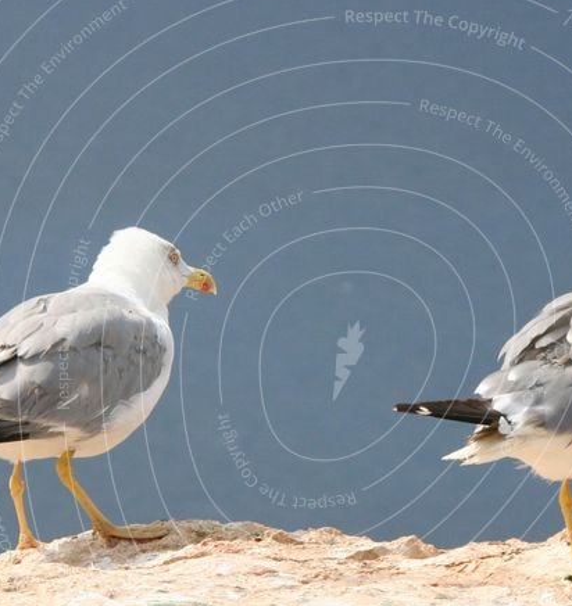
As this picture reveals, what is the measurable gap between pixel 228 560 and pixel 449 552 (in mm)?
2075

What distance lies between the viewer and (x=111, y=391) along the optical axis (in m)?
13.6

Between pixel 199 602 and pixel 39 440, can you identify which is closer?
pixel 199 602

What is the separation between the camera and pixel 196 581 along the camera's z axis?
10629 mm

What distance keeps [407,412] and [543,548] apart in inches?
96.8

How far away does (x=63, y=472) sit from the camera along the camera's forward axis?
14072 mm

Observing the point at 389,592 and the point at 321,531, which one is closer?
the point at 389,592

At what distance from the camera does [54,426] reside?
13.3 metres

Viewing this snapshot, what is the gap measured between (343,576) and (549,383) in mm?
2151

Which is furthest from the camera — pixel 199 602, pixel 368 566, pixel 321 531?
pixel 321 531

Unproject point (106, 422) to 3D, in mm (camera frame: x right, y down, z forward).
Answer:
(-1664, 1107, 13593)

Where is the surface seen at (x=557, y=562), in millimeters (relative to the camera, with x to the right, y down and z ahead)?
(2180, 2083, 11589)

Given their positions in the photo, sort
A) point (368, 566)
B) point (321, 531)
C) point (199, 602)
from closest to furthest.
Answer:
1. point (199, 602)
2. point (368, 566)
3. point (321, 531)

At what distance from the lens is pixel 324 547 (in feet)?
42.1

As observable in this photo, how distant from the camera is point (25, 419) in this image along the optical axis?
1319cm

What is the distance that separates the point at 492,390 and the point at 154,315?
485 cm

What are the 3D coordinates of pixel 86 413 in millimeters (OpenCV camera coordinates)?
(-1820, 1018, 13433)

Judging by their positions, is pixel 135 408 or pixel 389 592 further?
pixel 135 408

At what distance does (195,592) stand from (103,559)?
10.3 ft

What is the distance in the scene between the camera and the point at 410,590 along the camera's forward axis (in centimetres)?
1026

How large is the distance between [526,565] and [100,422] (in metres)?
4.23

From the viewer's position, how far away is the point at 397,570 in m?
11.6

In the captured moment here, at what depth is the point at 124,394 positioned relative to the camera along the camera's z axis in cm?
1371
